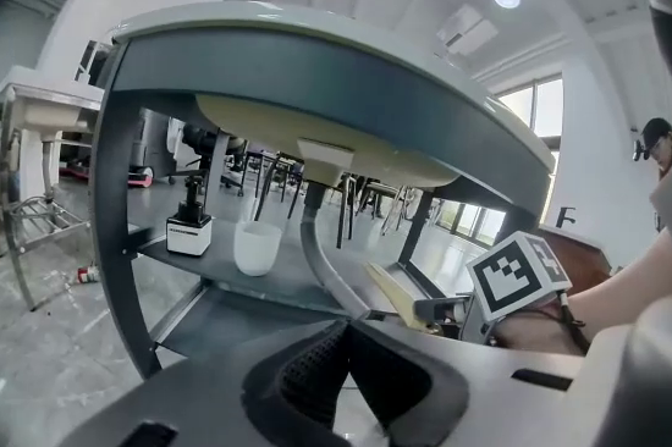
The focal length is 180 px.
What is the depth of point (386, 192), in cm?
207.9
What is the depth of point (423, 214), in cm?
57.6
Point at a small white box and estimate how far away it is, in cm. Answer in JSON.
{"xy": [187, 233], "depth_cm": 26.4}
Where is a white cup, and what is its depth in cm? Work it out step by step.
Position in the image: (258, 246)
Opposite edges: (233, 249), (277, 249)
Span in pixels = 277 - 233 = 44 px
True span ≈ 7.5 cm
Depth = focal length · true span / span in pixels = 180 · 7.5 / 44 = 30.7 cm
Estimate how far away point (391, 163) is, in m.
0.26
